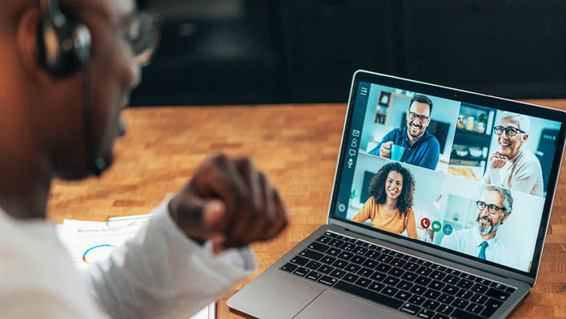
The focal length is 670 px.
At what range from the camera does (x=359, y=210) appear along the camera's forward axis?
41.3 inches

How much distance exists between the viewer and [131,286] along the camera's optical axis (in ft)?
2.84

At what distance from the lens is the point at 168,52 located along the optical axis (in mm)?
3012

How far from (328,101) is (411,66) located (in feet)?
1.26

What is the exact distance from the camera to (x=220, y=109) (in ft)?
5.34

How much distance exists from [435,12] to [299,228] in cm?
188

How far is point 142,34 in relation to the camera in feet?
2.41

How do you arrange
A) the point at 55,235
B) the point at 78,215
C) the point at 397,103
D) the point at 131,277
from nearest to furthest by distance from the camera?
the point at 55,235
the point at 131,277
the point at 397,103
the point at 78,215

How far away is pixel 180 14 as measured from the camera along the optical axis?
117 inches

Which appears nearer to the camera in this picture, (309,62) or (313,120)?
(313,120)

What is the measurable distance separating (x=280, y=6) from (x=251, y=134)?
4.86 feet

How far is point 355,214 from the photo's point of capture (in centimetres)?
105

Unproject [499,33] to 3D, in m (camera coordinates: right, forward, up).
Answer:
(0.88, 2.72, 0.51)

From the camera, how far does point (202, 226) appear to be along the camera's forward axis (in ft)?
2.26

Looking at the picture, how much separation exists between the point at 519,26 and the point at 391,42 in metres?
0.51

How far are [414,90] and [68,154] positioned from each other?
1.80 ft

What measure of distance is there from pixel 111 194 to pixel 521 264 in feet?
2.50

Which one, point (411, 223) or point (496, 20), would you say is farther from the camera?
point (496, 20)

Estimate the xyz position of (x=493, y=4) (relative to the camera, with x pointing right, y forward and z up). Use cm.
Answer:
(85, 268, 62)

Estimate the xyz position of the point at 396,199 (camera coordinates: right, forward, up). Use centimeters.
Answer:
(17, 101, -6)

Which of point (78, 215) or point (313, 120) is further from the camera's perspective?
point (313, 120)

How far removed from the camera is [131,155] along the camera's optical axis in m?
1.45

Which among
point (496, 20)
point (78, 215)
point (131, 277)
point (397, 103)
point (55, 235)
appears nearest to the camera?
point (55, 235)
